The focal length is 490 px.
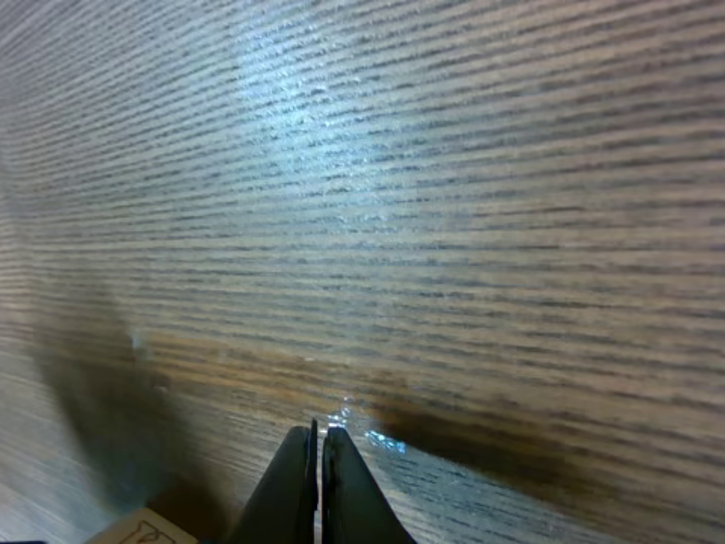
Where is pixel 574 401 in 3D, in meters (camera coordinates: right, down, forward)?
(0.034, 0.021, 0.082)

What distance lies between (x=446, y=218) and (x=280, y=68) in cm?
4.5

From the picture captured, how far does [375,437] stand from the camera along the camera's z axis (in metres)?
0.104

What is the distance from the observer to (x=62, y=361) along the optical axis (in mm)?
170

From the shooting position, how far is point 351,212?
0.096 metres

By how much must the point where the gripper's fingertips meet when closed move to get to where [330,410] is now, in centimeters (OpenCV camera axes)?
(0.1, -0.4, 1.5)

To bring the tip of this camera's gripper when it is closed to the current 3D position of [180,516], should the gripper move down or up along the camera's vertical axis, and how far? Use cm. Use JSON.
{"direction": "down", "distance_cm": 4.3}

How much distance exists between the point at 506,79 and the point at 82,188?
0.124 metres

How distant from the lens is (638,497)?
0.265 feet

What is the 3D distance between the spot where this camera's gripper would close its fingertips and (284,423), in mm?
25

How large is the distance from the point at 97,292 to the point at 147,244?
0.111ft

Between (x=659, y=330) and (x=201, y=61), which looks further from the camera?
(x=201, y=61)

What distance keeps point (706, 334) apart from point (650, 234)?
1.6 cm

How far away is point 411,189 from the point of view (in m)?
0.089

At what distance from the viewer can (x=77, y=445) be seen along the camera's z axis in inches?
7.00

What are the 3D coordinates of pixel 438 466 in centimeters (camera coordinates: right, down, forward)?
(1.5, 3.8, 9.8)

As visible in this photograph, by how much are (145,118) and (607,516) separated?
0.129m

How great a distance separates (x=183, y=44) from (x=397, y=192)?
0.063 meters

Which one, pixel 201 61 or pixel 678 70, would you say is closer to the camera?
pixel 678 70

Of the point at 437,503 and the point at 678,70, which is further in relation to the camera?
the point at 437,503

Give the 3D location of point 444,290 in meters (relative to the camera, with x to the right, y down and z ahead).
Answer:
(0.014, 0.003, 0.090)

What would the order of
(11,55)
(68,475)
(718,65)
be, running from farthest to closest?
(68,475) → (11,55) → (718,65)

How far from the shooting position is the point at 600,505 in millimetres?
84

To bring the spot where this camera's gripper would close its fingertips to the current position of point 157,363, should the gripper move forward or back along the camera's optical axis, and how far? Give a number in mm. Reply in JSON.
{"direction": "forward", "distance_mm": 44}

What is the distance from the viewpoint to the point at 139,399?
148mm

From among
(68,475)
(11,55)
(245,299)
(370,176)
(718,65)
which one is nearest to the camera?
(718,65)

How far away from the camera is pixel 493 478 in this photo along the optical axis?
93 millimetres
